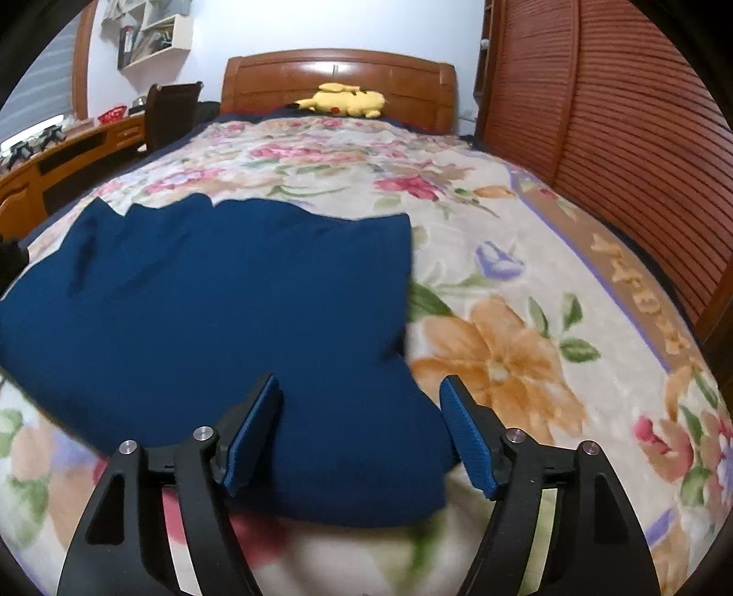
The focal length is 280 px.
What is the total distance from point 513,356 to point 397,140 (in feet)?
3.733

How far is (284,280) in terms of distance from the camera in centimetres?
22.0

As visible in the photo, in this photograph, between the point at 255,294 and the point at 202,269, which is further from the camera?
the point at 202,269

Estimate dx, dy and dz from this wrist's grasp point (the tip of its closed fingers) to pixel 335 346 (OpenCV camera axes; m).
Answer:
(-0.015, -0.011, 0.040)

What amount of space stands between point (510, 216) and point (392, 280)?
0.338 m

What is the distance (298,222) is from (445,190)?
351mm

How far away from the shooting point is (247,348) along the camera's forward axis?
16.7 cm

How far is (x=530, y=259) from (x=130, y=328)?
0.450 metres

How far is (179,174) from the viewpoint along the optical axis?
56.4 centimetres

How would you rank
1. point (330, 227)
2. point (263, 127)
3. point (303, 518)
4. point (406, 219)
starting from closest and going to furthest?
point (303, 518)
point (330, 227)
point (406, 219)
point (263, 127)

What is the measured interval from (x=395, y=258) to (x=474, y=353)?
10.9cm

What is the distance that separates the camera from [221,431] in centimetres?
7.6

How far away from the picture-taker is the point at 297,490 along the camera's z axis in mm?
97

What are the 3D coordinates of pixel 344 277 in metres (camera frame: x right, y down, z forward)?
(-0.011, -0.021, 0.222)

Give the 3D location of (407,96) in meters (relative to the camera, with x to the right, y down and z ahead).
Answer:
(0.300, -1.263, 1.354)

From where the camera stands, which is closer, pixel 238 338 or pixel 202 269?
pixel 238 338

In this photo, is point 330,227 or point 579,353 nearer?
point 579,353

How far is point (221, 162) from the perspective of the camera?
64.0cm

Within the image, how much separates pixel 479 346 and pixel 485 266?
0.134 meters

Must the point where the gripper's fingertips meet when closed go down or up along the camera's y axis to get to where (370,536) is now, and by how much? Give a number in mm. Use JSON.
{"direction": "down", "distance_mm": 79}

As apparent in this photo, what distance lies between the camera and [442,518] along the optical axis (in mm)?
111

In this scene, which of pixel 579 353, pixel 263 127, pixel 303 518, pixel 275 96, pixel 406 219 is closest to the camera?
pixel 303 518

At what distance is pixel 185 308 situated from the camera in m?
0.192

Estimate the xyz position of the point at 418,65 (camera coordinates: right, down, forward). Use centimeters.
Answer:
(37.5, -148.1, 125.3)

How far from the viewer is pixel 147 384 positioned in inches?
5.41

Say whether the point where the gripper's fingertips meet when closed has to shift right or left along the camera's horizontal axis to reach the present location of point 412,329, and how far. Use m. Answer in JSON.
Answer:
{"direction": "right", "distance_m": 0.042}

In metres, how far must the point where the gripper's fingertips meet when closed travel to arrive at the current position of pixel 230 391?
0.076
